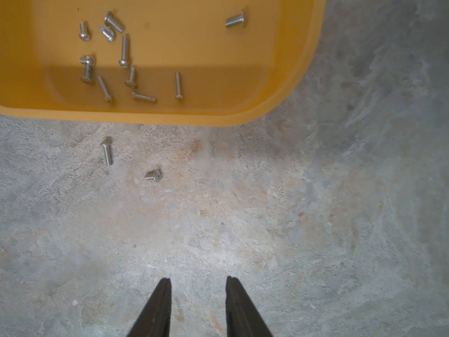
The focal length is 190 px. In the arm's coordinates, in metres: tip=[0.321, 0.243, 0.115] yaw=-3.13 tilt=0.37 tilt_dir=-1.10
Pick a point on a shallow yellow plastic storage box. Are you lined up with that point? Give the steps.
Shallow yellow plastic storage box: pixel (16, 47)
Where the gripper would land: (216, 217)
Gap right in the picture ≈ -0.193 m
Gap up in the picture ≈ 0.155 m
Picture right, in the arm's axes = (cos(yaw), sin(yaw)) = (cos(-3.13), sin(-3.13)) = (-1.000, -0.012)
Picture up, in the arm's axes = (-sin(yaw), cos(yaw)) = (0.012, -1.000)
Move = gap right × picture right + gap up × picture up = -0.193 × (-1.000, -0.012) + 0.155 × (0.012, -1.000) = (0.195, -0.153) m
Goal = tip + move = (0.321, 0.243) + (0.195, -0.153) = (0.516, 0.090) m
Distance to move = √(0.195² + (-0.153)²) = 0.248 m
Lined up (within 0.02 m)? 0.248 ≥ 0.02, so no
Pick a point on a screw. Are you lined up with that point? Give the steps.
Screw: pixel (104, 143)
Where the gripper would land: (216, 217)
Gap right in the picture ≈ -0.114 m
Gap up in the picture ≈ 0.069 m
Picture right, in the arm's axes = (cos(yaw), sin(yaw)) = (cos(-3.13), sin(-3.13)) = (-1.000, -0.012)
Picture up, in the arm's axes = (-sin(yaw), cos(yaw)) = (0.012, -1.000)
Move = gap right × picture right + gap up × picture up = -0.114 × (-1.000, -0.012) + 0.069 × (0.012, -1.000) = (0.115, -0.068) m
Goal = tip + move = (0.321, 0.243) + (0.115, -0.068) = (0.436, 0.175) m
Distance to move = √(0.115² + (-0.068)²) = 0.134 m
Lined up (within 0.02 m)? 0.134 ≥ 0.02, so no
